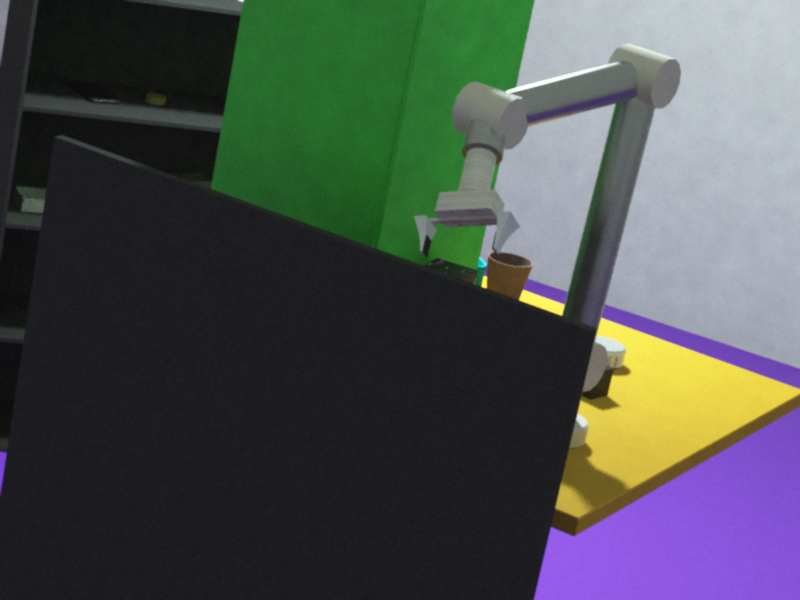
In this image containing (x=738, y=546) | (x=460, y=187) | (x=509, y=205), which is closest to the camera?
(x=460, y=187)

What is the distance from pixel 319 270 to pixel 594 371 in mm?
516

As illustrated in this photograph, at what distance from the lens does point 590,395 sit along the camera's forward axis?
3.704m

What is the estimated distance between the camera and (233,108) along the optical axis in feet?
11.772

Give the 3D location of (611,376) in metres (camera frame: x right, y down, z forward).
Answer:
(0.357, 0.129, 3.730)

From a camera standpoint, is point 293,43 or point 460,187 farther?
point 293,43

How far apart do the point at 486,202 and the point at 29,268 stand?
216.1cm

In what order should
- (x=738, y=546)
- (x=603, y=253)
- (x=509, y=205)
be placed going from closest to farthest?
(x=603, y=253) < (x=738, y=546) < (x=509, y=205)

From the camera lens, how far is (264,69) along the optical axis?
3536mm

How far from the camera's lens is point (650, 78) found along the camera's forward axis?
3289mm

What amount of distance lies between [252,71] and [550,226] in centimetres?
342.2

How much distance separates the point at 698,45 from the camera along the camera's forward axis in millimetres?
6571

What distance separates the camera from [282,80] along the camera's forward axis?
3.515 m

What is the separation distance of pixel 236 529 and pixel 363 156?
23.90 inches

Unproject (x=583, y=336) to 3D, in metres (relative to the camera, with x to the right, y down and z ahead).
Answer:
(0.248, 0.049, 2.985)

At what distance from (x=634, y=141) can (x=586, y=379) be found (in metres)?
0.380

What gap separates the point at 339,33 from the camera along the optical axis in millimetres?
3431

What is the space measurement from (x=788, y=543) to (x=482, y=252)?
2.020 meters

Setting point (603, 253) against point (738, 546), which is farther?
point (738, 546)

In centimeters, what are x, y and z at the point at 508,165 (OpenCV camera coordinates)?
(34.0, -42.1, 692.4)

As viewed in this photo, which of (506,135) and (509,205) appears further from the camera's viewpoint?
(509,205)

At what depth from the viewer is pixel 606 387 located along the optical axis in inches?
146.87

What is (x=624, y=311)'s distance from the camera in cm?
682.9
